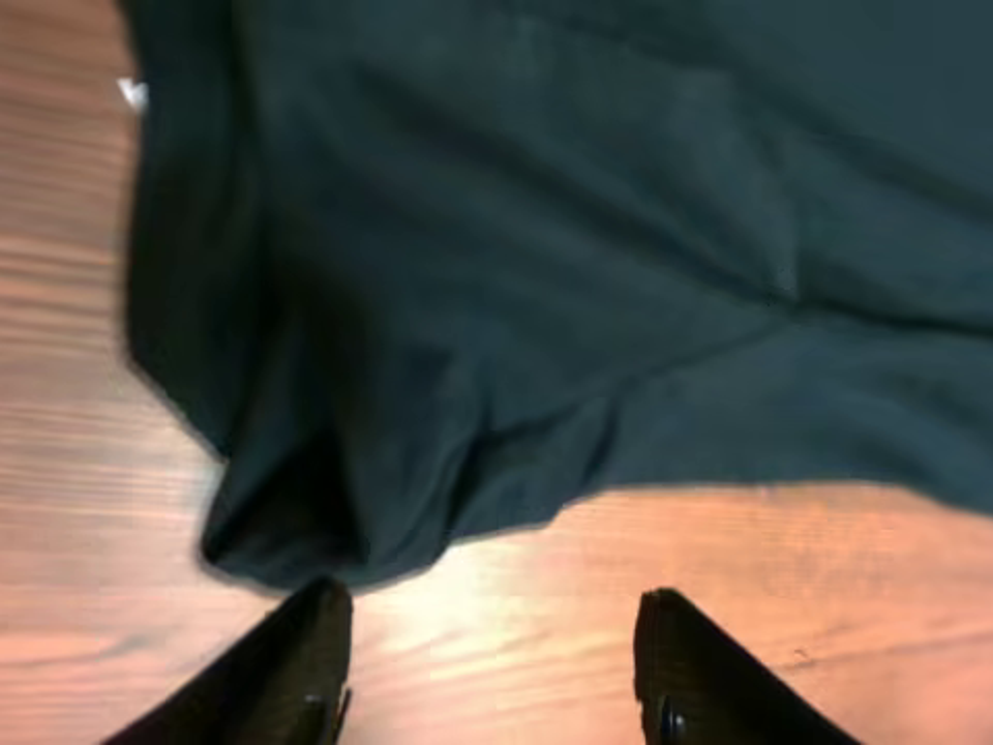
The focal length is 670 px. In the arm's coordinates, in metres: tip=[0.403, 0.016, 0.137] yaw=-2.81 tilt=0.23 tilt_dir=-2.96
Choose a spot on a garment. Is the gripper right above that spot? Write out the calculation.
Garment: pixel (572, 247)
Going straight down, the gripper lands at: (400, 272)
Error right in the picture ≈ 0.058 m
Error up in the picture ≈ 0.005 m
Picture right, in the arm's axes = (cos(yaw), sin(yaw)) = (cos(-2.81), sin(-2.81)) = (-0.946, -0.326)
Picture up, in the arm's axes = (-sin(yaw), cos(yaw)) = (0.326, -0.946)
Move = error right × picture right + error up × picture up = 0.058 × (-0.946, -0.326) + 0.005 × (0.326, -0.946) = (-0.053, -0.024) m
New position = tip + move = (0.403, 0.016) + (-0.053, -0.024) = (0.350, -0.008) m
Length of the move = √((-0.053)² + (-0.024)²) = 0.058 m
Lined up (within 0.02 m)? 0.058 ≥ 0.02, so no
